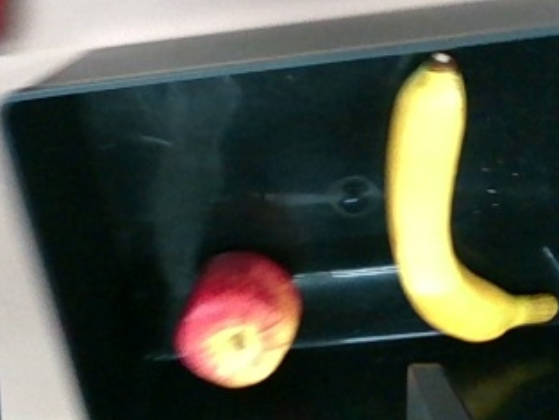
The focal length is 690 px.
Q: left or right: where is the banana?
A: Right.
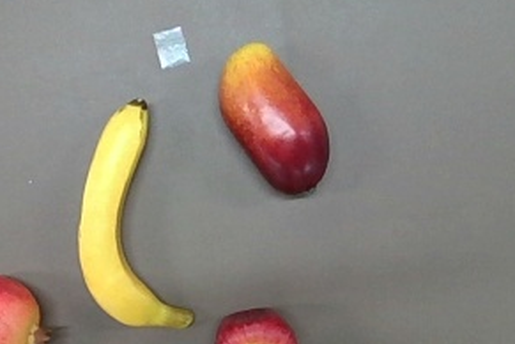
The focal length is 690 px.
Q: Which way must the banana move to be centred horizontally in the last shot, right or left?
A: Right.
